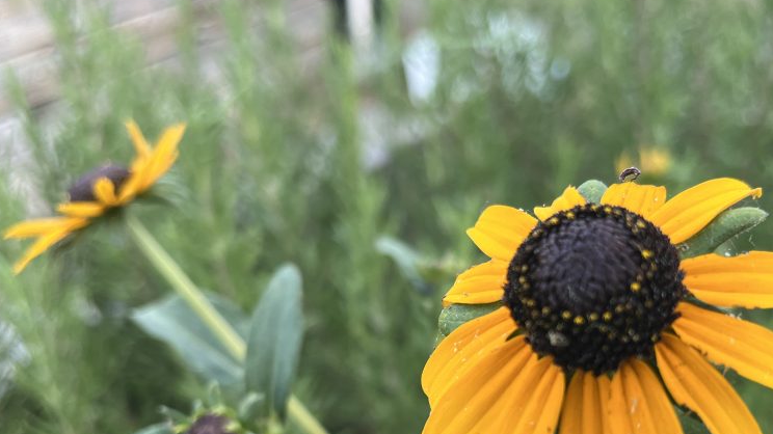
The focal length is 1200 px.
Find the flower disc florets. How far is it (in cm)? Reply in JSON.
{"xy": [594, 287], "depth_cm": 12.4}
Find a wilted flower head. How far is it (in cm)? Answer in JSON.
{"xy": [101, 192], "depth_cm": 17.5}
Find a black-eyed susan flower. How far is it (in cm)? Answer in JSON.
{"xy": [612, 360], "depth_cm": 12.7}
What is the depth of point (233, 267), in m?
0.239
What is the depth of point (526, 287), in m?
0.128
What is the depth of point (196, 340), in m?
0.195
